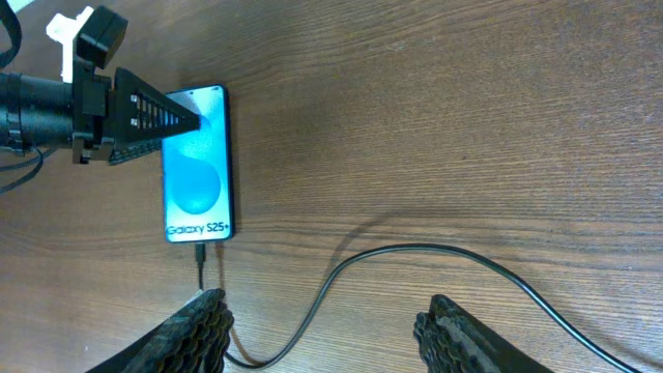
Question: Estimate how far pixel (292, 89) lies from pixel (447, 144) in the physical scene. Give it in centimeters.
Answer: 15.1 centimeters

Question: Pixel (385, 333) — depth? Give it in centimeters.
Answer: 26.2 centimeters

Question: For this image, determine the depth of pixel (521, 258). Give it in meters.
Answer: 0.223 meters

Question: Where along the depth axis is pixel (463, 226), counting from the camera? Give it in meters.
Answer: 0.240 meters

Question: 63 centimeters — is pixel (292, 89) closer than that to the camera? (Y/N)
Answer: Y

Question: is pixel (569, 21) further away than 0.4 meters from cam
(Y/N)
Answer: N

